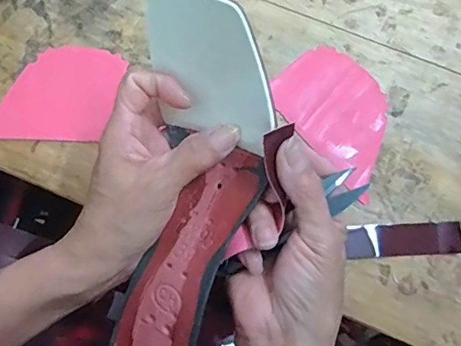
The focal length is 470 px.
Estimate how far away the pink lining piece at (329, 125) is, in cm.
42.2
